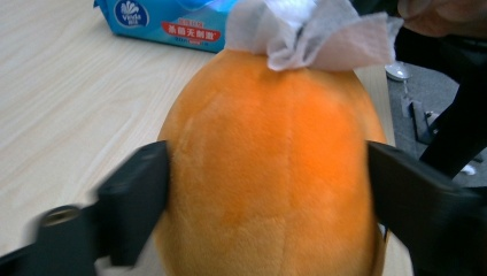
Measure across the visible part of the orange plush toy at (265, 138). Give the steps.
True size ≈ 8.8 cm
Endpoints: (159, 138), (384, 138)
Size in pixels = 384 − 159 = 225 px
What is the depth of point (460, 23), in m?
0.177
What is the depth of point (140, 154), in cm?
8.0
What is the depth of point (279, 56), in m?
0.082
